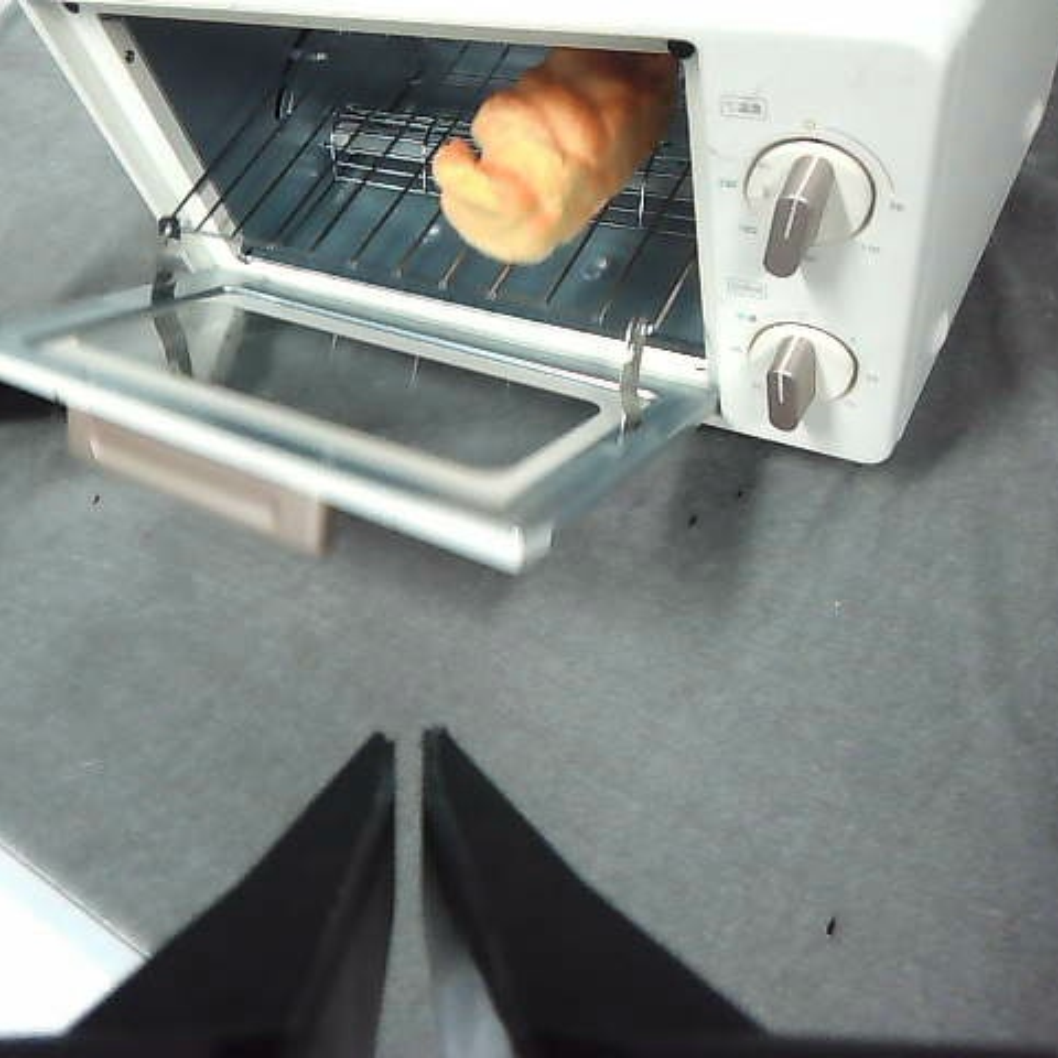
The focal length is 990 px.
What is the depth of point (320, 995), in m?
0.07
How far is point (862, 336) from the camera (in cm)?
32.4
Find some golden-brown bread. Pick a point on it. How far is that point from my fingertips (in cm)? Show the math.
Where the fingertips would meet: pixel (411, 764), depth ~ 12.3 cm
Golden-brown bread: pixel (549, 144), depth ~ 37.0 cm
Ahead = object depth - fingertip depth = 37.0 - 12.3 = 24.7 cm
Right of the fingertips ~ 5.3 cm
Down from the fingertips ~ -17.1 cm
Straight-line distance = sqrt(ahead**2 + right**2 + down**2) = sqrt(24.7**2 + 5.3**2 + (-17.1)**2) = 30.5 cm
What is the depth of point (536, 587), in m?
0.42
